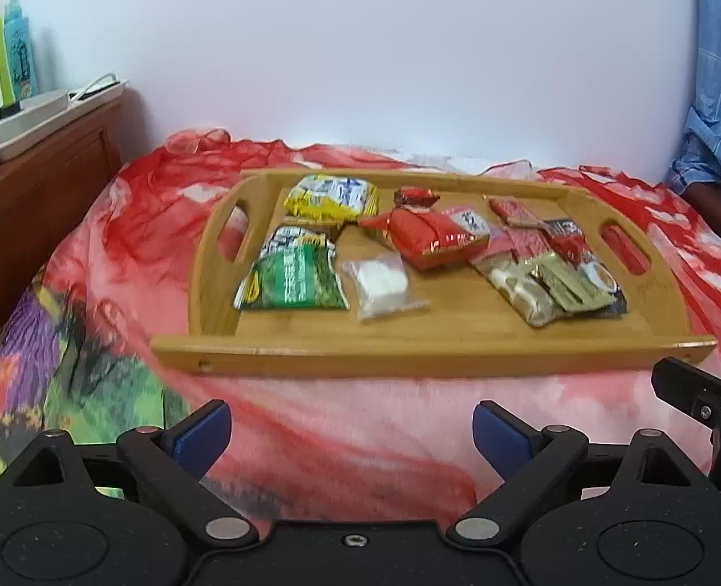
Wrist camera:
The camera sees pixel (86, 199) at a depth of 469 mm.
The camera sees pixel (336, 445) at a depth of 204 mm.
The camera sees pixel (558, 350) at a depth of 228 mm.
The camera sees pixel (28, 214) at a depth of 351 mm.
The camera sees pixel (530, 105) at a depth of 599 mm.
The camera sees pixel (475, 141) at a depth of 641 mm.
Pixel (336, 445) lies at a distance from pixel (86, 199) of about 482 mm.
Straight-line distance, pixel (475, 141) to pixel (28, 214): 635 mm.
